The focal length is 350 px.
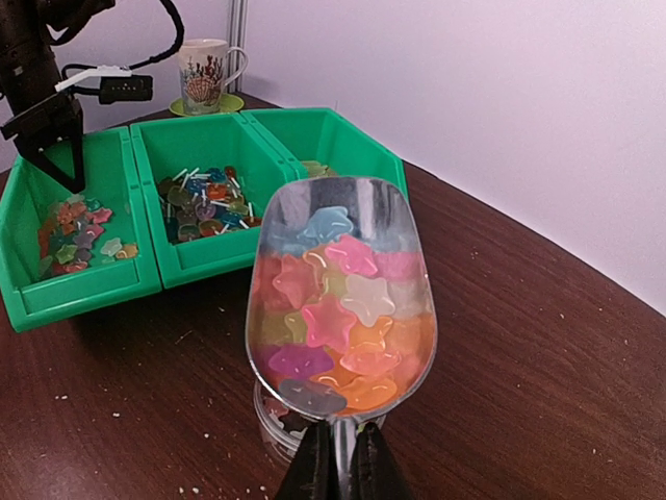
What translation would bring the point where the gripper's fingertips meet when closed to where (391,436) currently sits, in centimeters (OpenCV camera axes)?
(3.8, 8.8, 14.6)

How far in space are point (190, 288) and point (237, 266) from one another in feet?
0.289

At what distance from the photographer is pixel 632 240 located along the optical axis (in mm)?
416

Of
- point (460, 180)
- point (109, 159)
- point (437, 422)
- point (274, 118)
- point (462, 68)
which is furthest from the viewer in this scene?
point (460, 180)

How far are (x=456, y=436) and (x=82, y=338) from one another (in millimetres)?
325

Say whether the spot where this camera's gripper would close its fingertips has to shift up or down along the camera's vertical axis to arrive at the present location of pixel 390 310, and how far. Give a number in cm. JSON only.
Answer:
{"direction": "up", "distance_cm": 3.3}

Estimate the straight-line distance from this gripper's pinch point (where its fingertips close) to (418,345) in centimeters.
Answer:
3.7

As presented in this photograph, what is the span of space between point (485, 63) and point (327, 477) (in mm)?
559

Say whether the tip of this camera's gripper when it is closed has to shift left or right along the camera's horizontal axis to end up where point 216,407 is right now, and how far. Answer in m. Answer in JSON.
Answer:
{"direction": "left", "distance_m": 0.091}

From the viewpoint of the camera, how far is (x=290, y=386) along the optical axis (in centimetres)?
9.3

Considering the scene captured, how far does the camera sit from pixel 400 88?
22.14 inches

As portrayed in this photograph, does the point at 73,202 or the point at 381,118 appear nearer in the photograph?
the point at 73,202

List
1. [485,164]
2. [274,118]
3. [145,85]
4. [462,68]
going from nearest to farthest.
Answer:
[145,85]
[274,118]
[462,68]
[485,164]

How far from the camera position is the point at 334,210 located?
0.480ft

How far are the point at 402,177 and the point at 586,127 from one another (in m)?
0.317

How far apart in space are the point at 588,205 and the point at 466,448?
41.7 cm

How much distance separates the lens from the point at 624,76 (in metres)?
0.333

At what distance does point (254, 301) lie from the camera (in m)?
0.106

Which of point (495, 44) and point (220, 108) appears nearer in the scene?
point (495, 44)

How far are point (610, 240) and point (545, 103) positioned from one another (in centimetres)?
23.4

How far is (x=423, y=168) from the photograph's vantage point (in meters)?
0.606

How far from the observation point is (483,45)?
0.443m

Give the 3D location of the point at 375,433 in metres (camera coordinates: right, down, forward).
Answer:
(0.009, 0.047, 0.081)

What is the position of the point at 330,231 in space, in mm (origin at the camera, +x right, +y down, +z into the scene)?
(-3, -6, 141)

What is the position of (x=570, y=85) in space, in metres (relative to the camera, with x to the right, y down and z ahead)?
(0.331, -0.230, 0.391)

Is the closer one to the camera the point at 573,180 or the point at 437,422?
the point at 437,422

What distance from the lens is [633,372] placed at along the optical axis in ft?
1.003
